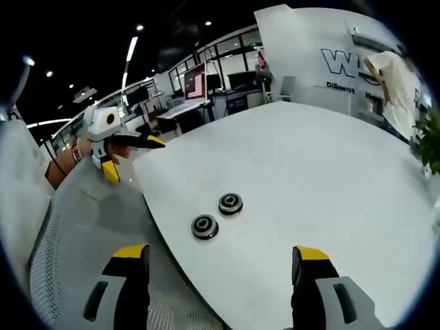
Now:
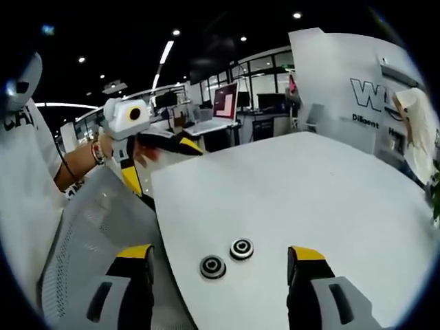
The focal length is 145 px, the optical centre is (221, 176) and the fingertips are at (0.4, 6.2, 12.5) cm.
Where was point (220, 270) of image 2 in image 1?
[211, 228]
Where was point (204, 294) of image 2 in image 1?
[200, 257]
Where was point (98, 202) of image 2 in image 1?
[83, 189]
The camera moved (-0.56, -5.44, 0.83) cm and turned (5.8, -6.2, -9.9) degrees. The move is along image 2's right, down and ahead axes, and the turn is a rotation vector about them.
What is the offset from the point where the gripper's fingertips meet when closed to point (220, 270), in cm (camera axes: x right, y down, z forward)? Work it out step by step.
Match in image 1: (211, 228)
Lens distortion: too large to triangulate
Estimated depth ≈ 20.0 cm
Right of the camera ≈ -0.2 cm
Down from the camera ≈ 15.2 cm
From the fingertips = (right, down, depth) − fingertips = (-0.2, 15.2, 20.0) − (0.4, 6.2, 12.5) = (-0.6, 9.0, 7.5) cm
Would the fingertips close on that exact spot? no
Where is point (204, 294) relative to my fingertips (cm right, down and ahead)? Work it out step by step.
Match in image 1: (200, 257)
Lens distortion: too large to triangulate
Estimated depth ≈ 17.6 cm
Right of the camera ≈ -2.7 cm
Down from the camera ≈ 19.0 cm
From the fingertips = (right, down, depth) − fingertips = (-2.7, 19.0, 17.6) − (0.4, 6.2, 12.5) = (-3.1, 12.8, 5.1) cm
Would the fingertips close on that exact spot? no
